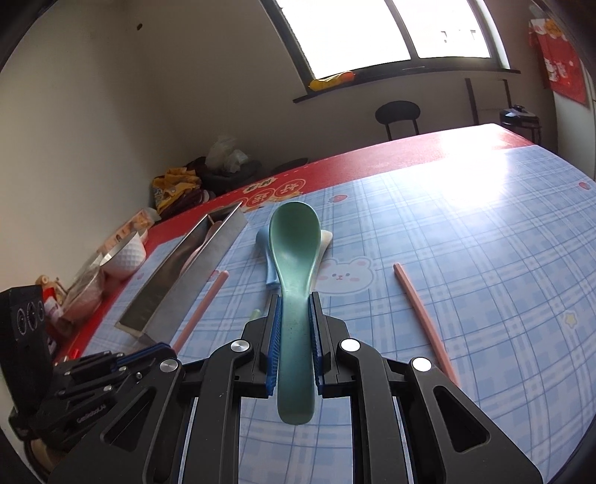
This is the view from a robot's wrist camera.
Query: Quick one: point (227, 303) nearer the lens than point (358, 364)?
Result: No
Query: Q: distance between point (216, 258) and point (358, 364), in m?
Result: 0.296
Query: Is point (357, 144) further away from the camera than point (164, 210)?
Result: Yes
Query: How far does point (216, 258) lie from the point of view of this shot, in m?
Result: 0.329
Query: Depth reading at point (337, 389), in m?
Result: 0.062
